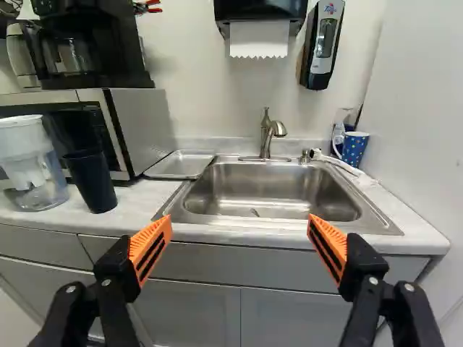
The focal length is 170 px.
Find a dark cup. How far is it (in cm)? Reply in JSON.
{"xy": [87, 165], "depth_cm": 41.6}
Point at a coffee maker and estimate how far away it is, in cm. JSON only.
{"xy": [84, 41], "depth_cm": 54.7}
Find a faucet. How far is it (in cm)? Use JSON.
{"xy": [277, 128], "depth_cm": 60.5}
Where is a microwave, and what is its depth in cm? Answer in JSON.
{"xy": [124, 121], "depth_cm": 55.5}
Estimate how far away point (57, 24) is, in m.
0.49
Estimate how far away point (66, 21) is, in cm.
48.6
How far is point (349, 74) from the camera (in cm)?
74.2
